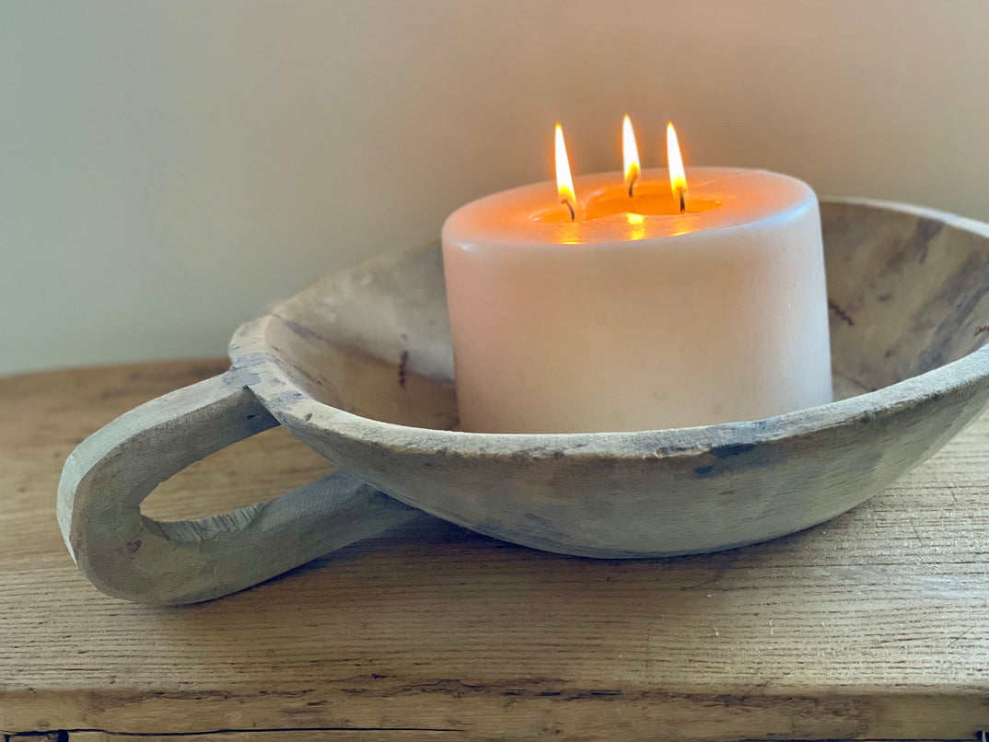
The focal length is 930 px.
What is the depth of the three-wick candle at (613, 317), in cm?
40.1
